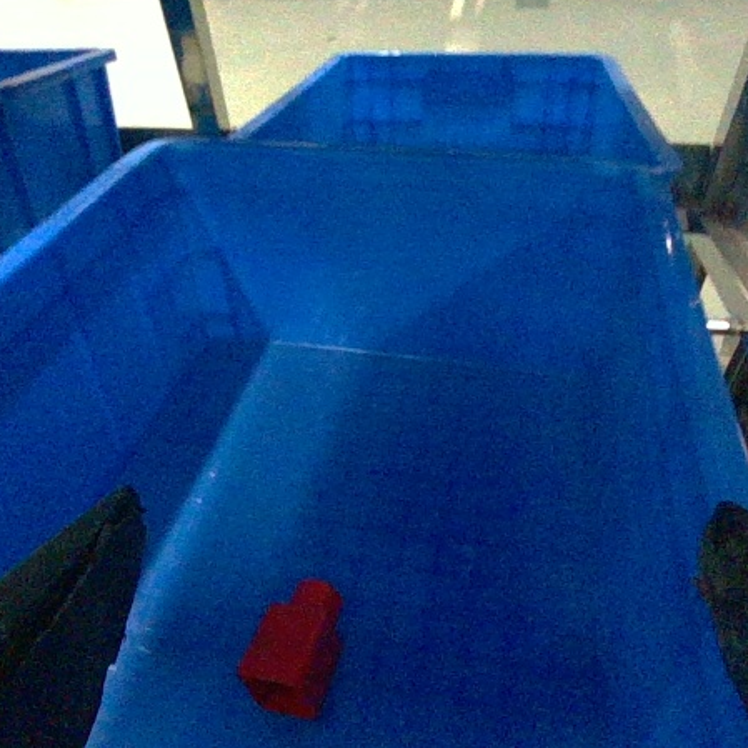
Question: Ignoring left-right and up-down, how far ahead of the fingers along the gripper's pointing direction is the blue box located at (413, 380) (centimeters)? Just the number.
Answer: 34.5

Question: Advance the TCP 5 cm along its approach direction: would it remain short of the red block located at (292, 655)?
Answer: Yes

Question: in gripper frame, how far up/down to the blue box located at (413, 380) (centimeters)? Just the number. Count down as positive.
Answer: 18.8

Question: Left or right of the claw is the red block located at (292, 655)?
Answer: left

